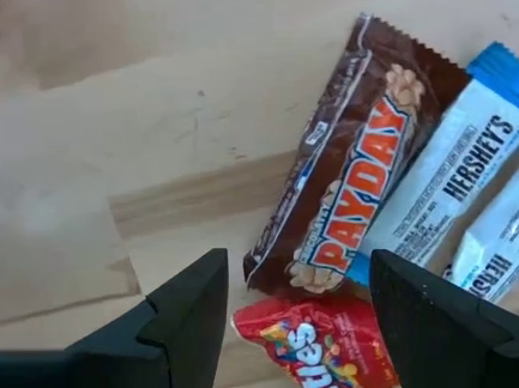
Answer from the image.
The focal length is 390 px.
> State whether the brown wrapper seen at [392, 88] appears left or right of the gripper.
Right.
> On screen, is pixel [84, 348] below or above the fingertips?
Below.
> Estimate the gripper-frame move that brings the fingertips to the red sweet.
Right: 0.006 meters, down: 0.039 meters, forward: 0.021 meters.
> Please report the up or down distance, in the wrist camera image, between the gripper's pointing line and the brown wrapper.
Up: 0.047 meters.
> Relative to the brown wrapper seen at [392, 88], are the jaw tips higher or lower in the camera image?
Lower.
